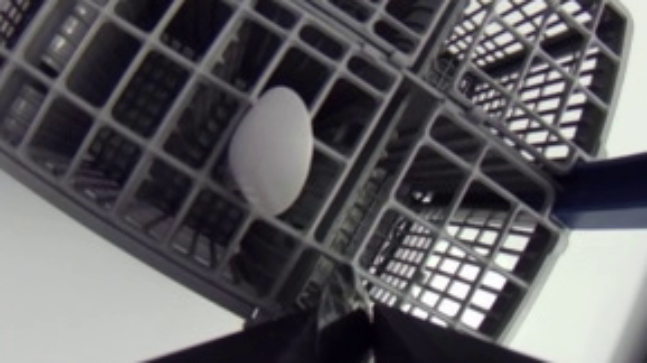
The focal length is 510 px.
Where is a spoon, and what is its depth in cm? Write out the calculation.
Position in the image: (272, 151)
Edges: (247, 203), (300, 96)
Size in the image = √((300 - 247)² + (203 - 96)²) = 119 px
True size ≈ 2.4 cm
Distance = focal length · true size / size in the image = 510 · 2.4 / 119 = 10.3 cm
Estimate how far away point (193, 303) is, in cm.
22.8
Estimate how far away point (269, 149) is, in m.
0.096
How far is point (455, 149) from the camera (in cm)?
14.1
